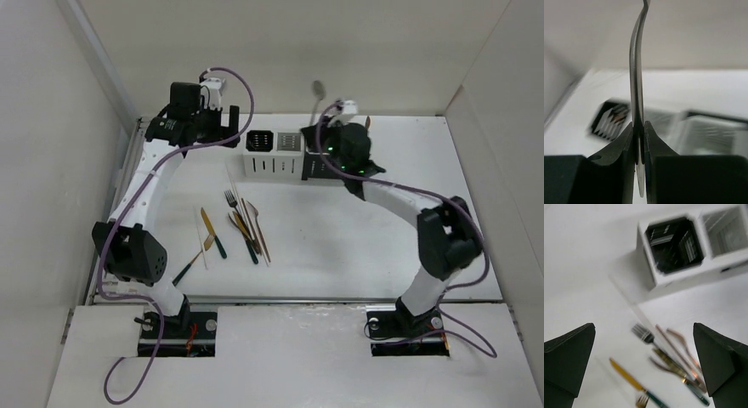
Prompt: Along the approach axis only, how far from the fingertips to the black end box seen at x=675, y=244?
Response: approx. 25.7 cm

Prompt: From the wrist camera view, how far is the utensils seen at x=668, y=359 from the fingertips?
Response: approx. 27.3 cm

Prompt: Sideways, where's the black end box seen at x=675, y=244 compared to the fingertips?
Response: right: 6.4 cm

